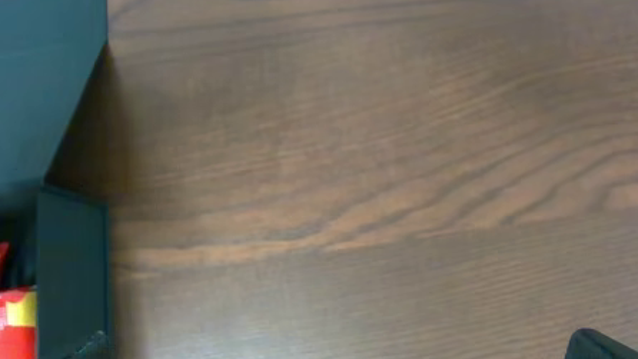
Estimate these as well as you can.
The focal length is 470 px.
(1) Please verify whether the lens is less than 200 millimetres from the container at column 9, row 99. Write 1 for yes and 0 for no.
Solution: 0
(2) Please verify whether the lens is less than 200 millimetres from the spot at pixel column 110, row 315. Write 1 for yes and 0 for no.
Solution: 0
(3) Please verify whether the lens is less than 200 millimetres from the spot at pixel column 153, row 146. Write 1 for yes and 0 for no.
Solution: 0
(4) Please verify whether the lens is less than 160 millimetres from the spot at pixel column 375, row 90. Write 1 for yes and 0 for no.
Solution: 0
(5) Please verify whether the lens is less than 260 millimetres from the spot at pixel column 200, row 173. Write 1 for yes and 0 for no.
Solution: 0
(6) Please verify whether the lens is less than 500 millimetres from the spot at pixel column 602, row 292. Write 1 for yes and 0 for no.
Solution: 1
